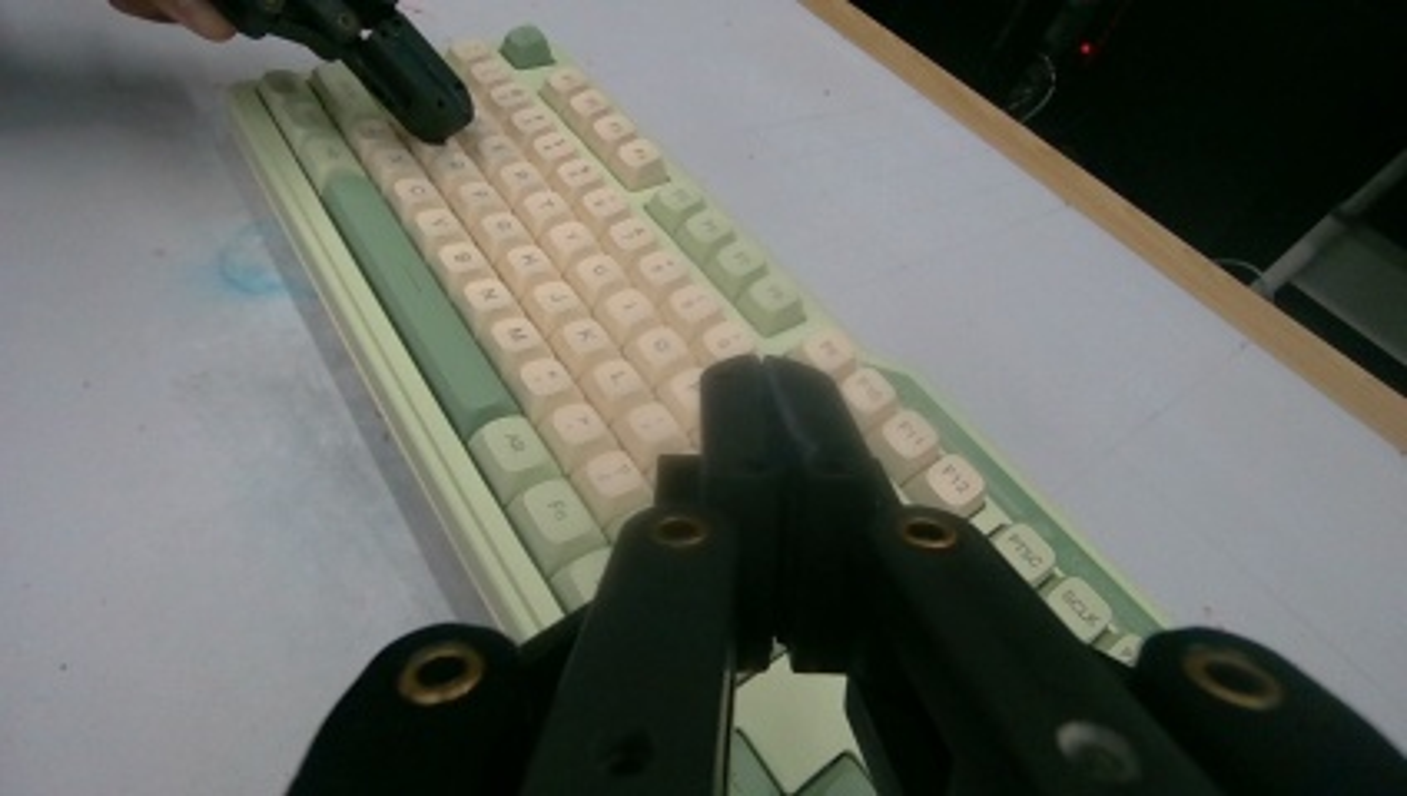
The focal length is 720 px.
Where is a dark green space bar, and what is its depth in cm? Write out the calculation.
Pixel: (472, 393)
Opposite edges: (388, 316), (440, 286)
Apparent size = √((440 - 388)² + (316 - 286)²) = 60 px
Real size ≈ 1.8 cm
Depth = focal length · real size / apparent size = 720 · 1.8 / 60 = 21.6 cm
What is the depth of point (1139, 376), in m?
0.33
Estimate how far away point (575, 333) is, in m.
0.22
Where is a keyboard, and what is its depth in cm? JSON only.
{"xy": [539, 273], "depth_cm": 23.7}
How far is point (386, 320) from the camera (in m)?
0.22
